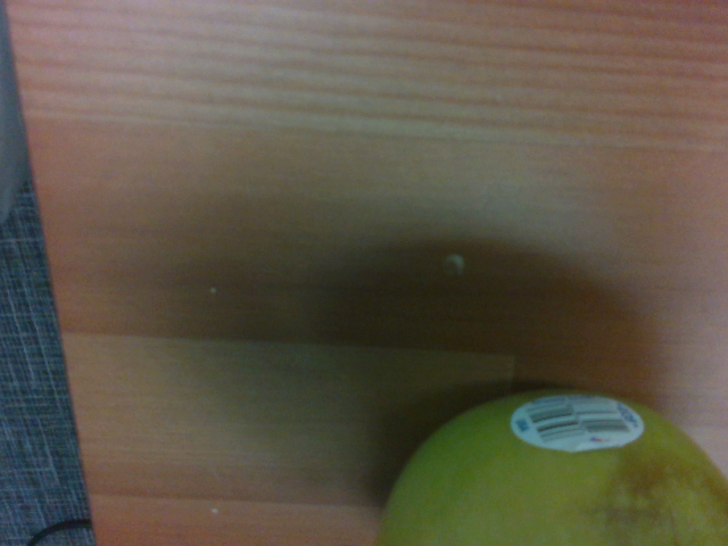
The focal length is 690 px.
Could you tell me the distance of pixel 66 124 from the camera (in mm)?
110

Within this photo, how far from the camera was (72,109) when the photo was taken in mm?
109

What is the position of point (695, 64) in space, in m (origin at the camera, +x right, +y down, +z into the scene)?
(0.050, -0.030, 0.105)

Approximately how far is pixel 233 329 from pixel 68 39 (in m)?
0.055

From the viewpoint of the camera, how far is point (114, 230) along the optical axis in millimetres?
118

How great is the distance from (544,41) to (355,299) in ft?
0.173

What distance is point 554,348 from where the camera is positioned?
0.420 feet

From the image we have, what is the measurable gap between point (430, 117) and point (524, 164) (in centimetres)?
1.7

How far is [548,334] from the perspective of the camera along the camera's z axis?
127 millimetres

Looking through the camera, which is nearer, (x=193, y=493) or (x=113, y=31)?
(x=113, y=31)

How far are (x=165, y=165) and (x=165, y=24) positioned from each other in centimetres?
2.2

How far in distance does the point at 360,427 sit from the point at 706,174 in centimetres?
7.7

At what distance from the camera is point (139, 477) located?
143 mm

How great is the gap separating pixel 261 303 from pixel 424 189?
36 mm

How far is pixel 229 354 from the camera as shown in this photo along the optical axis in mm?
129

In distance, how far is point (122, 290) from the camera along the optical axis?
12.3 cm

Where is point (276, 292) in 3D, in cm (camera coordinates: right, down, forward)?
(-1.6, 0.5, 12.3)

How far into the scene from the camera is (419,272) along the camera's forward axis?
4.77 inches

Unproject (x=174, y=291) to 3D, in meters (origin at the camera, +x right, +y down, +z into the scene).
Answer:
(-0.034, 0.005, 0.123)
